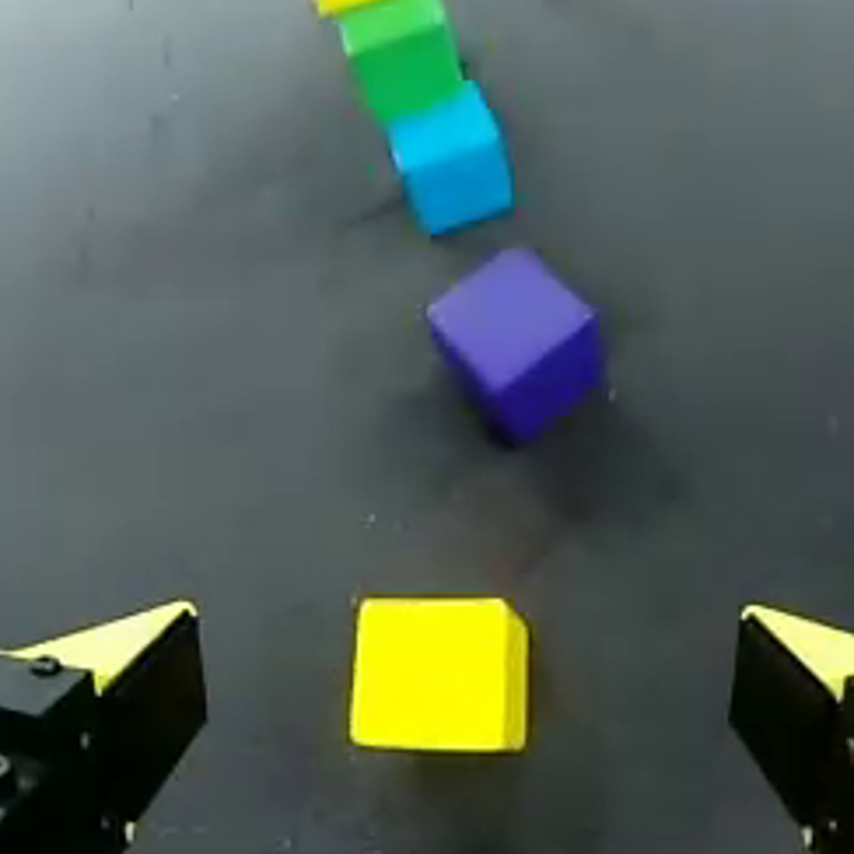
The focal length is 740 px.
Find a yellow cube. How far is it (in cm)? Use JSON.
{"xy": [435, 663], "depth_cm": 13.4}
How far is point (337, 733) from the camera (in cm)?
15.6
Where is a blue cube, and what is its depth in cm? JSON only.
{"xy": [449, 155], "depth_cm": 20.6}
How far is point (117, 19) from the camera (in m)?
0.38
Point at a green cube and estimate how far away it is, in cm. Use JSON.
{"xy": [404, 54], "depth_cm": 19.7}
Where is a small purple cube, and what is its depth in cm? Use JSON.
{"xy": [519, 334], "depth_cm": 17.0}
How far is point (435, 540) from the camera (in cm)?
17.8
